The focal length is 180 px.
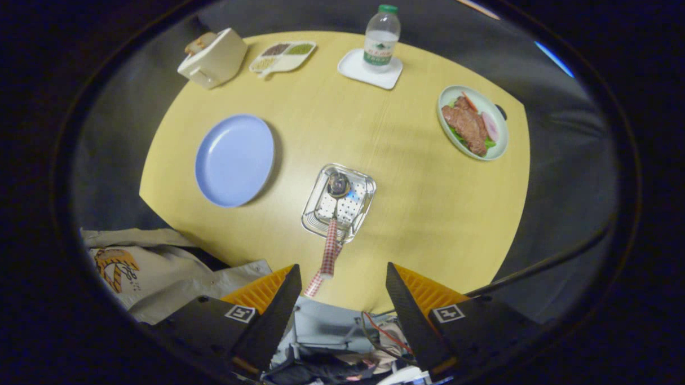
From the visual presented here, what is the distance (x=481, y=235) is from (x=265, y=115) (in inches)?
22.20

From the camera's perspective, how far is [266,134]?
32.6cm

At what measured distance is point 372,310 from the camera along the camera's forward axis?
33.2 cm

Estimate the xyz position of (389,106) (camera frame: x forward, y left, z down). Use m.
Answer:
(0.328, -0.093, -0.201)

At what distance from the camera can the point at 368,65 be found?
0.306 m

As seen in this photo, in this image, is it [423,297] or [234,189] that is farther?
[234,189]

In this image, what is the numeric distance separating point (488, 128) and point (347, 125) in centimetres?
30.6

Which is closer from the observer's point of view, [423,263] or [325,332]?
[423,263]

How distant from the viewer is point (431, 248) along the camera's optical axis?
1.065ft

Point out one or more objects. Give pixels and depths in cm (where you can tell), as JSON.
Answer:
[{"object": "yellow table", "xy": [380, 156], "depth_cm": 33.1}, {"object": "water bottle", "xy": [381, 36]}, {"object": "bare blue plate", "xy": [234, 159], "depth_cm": 33.9}, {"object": "white tray", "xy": [370, 70], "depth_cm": 32.1}, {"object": "wire cutlery holder", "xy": [344, 203]}]

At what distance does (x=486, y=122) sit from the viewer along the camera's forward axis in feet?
0.918

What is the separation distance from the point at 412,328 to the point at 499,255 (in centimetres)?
44.3

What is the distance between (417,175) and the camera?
0.326 metres

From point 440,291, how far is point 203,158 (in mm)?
475

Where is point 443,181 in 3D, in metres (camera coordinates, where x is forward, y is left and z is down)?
(0.322, -0.197, -0.025)

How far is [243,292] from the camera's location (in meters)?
0.088

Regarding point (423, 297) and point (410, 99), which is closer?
point (423, 297)

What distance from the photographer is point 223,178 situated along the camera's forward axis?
0.340 m
